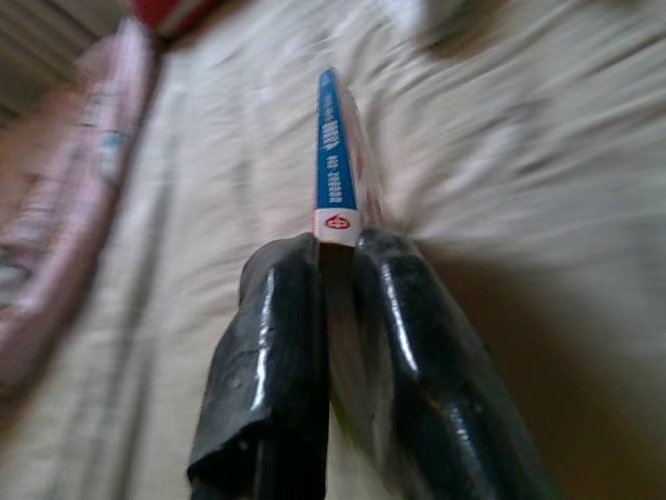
camera depth of the spot at pixel (261, 182): 496 mm
Distance (the spot at pixel (531, 163), the spot at pixel (127, 155)): 779 mm
the spot at pixel (118, 426) ↔ the spot at pixel (560, 206) distance: 447 mm
